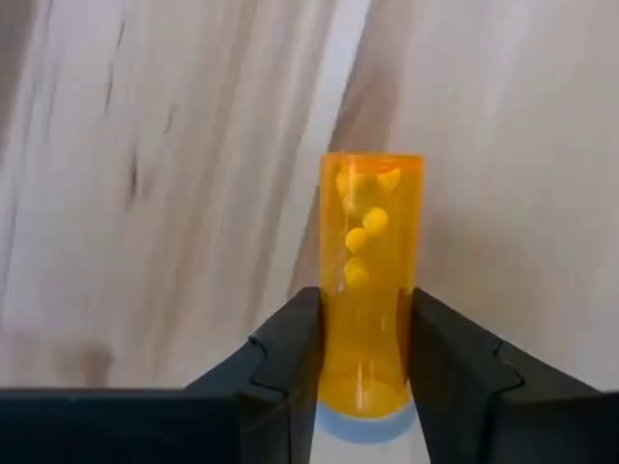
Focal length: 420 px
Prompt: I'd like the distance from the camera to the point at (139,383). I need it in centimetres.
Response: Roughly 12.6 centimetres

Prompt: I'd like the distance from the camera to the orange bottle at (369,279). I need it in centimetres.
Response: Roughly 9.0 centimetres

Prompt: I'd like the distance from the camera to the point at (595,170). I need it in centimetres.
Response: Roughly 12.0 centimetres

Prompt: I'd like the distance from the camera to the point at (491,233). I need it in centimetres.
Response: Roughly 12.2 centimetres

Prompt: I'd like the distance from the camera to the point at (58,177). I need it in centimetres.
Response: Roughly 12.1 centimetres

